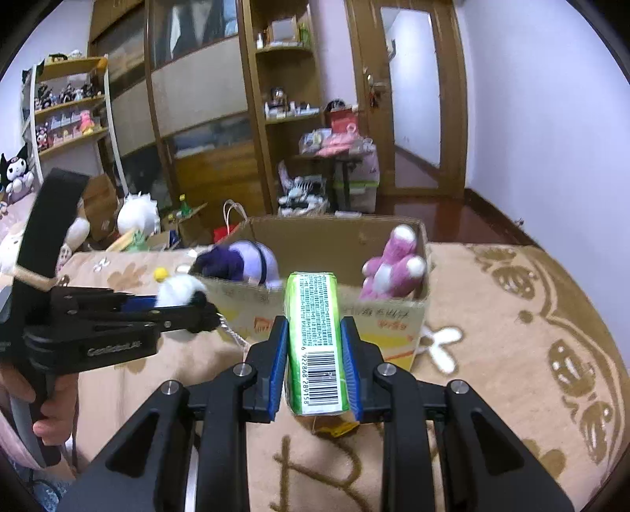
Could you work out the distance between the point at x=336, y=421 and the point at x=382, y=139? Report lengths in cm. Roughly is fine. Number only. 189
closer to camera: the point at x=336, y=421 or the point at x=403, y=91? point at x=336, y=421
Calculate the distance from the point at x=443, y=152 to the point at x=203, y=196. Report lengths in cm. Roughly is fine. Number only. 185
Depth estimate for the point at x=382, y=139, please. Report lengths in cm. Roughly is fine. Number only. 165
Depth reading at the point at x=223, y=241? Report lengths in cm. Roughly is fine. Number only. 30
